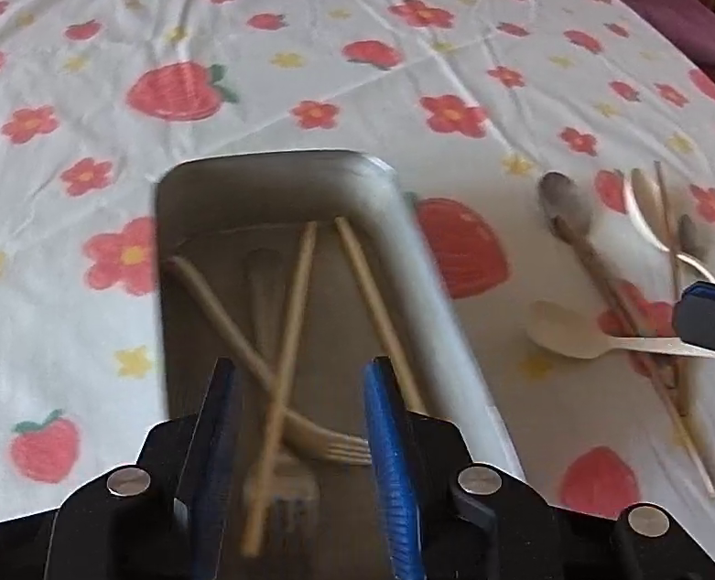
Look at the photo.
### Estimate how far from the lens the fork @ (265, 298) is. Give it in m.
~0.285m

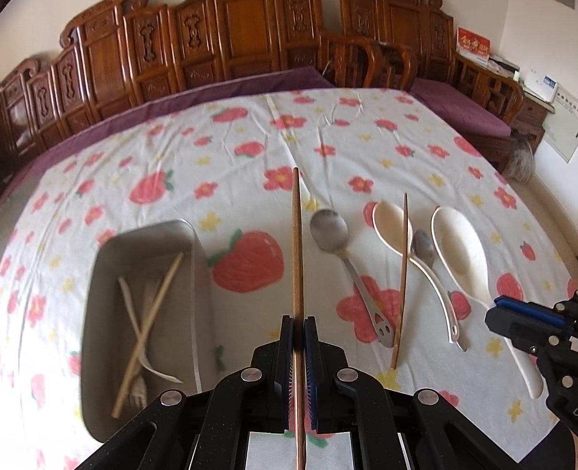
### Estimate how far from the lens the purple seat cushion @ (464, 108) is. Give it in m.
~0.814m

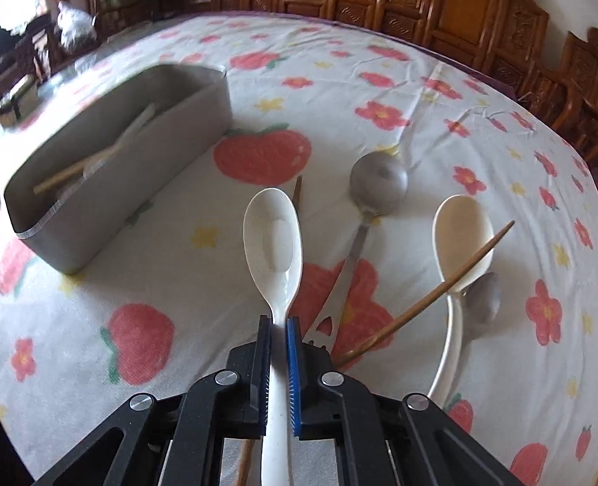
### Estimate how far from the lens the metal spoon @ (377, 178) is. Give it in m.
~0.187m

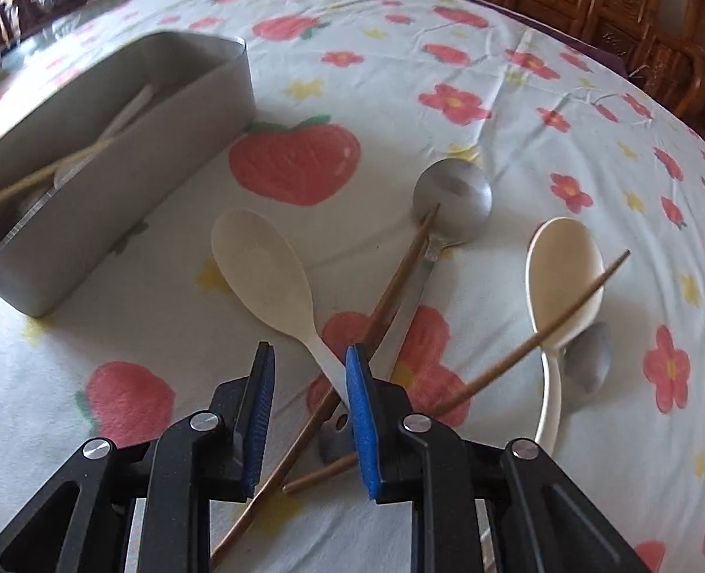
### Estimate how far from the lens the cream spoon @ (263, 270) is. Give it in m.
~0.155m

